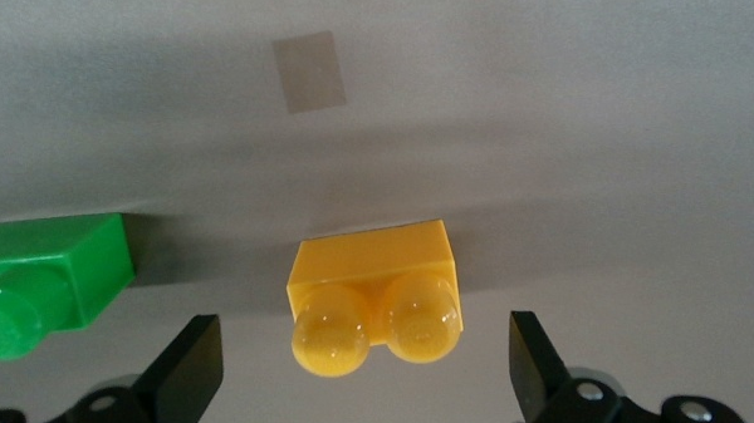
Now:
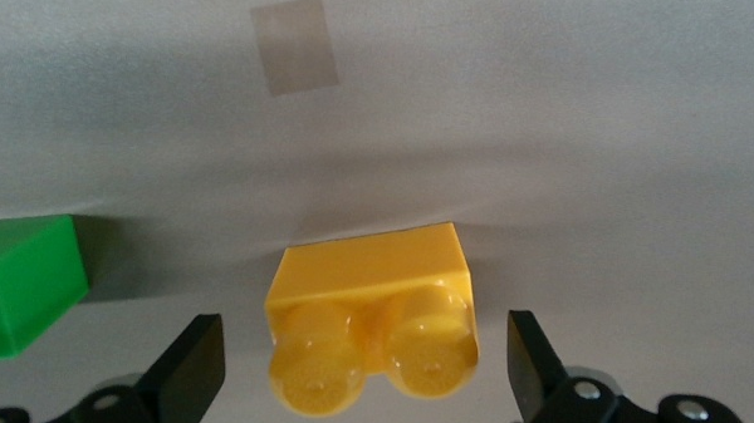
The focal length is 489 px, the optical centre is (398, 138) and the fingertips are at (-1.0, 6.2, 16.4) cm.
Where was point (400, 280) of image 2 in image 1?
[397, 267]
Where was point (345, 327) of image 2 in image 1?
[352, 305]
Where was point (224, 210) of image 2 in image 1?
[249, 208]
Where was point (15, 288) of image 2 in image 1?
[83, 273]
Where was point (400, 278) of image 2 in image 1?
[397, 265]
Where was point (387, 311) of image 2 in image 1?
[387, 293]
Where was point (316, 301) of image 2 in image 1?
[328, 285]
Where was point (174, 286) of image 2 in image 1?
[207, 273]
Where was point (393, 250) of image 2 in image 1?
[391, 243]
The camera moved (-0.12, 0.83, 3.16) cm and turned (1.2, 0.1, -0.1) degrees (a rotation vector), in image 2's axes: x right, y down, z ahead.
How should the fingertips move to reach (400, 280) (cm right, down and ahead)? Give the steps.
Same point in image 1: (397, 267)
Lens distortion: small
Without the rotation = (397, 267) rotated by (-1.2, -0.1, 0.1) degrees = (396, 278)
Disparity in x = 396 - 400 = -4 px, too small to triangulate
Depth by eye ≈ 15.3 cm
Right of the camera = (x - centre x) × depth / focal length = (400 - 398) × 15.3 / 489 = 0.1 cm
Down from the camera = (y - centre y) × depth / focal length = (280 - 138) × 15.3 / 489 = 4.4 cm
From the fingertips = (right, down, depth) - fingertips = (0.1, 4.4, 15.3) - (-1.0, 6.2, 16.4) = (1.1, -1.8, -1.1) cm
Would the fingertips close on that exact spot? no
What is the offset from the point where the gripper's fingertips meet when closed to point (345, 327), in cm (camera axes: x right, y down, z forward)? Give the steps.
Same point in image 1: (352, 305)
Lens distortion: small
Without the rotation = (352, 305) rotated by (-1.2, -0.1, 0.1) degrees = (350, 316)
Disparity in y = 316 - 327 = -11 px
Pixels from centre = 316 - 138 = 178 px
Depth = (focal length × move down - pixels from centre × move ahead) / disparity = (489 × 0.83 - 178 × 3.16) / (-11) = (405.87 - 562.48) / (-11) = -156.61 / (-11) = 14.2 cm
Right of the camera = (x - centre x) × depth / focal length = (345 - 398) × 14.2 / 489 = -1.5 cm
Down from the camera = (y - centre y) × depth / focal length = (327 - 138) × 14.2 / 489 = 5.5 cm
From the fingertips = (right, down, depth) - fingertips = (-1.5, 5.5, 14.2) - (-1.0, 6.2, 16.4) = (-0.5, -0.7, -2.2) cm
Would the fingertips close on that exact spot? yes
